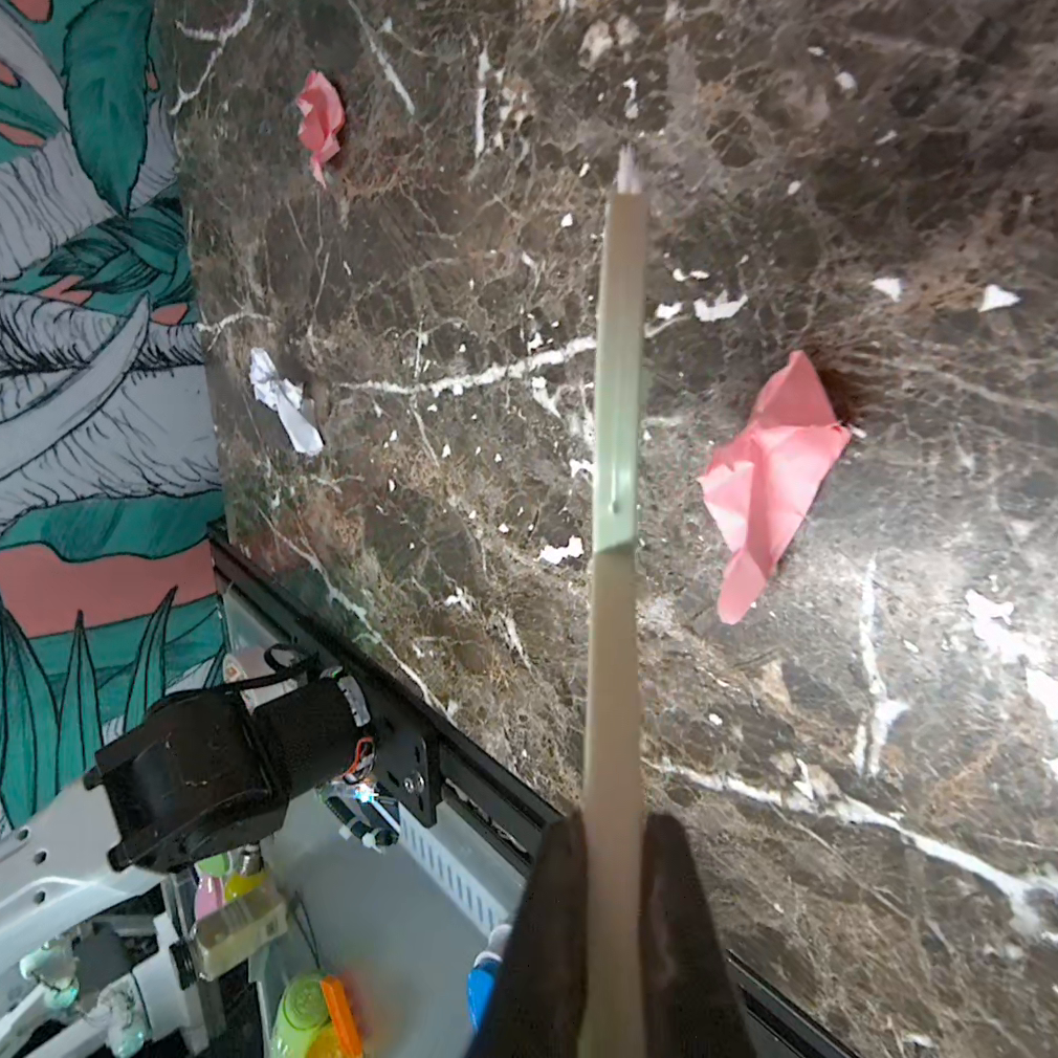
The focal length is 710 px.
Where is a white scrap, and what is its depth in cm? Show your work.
Pixel: (281, 396)
Edge pixels: (250, 357), (322, 449)
Span in the image = √((322 − 250)² + (449 − 357)²) = 117 px
Real span ≈ 7.9 cm
Depth = focal length × real span / span in the image = 710 × 7.9 / 117 = 47.9 cm
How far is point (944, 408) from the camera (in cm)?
19.4
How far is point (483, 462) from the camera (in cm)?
35.6
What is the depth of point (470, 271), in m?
0.333
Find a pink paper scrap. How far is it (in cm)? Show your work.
Pixel: (763, 479)
Edge pixels: (712, 458), (805, 511)
Span in the image = √((805 − 712)² + (511 − 458)²) = 107 px
Real span ≈ 3.6 cm
Depth = focal length × real span / span in the image = 710 × 3.6 / 107 = 23.9 cm
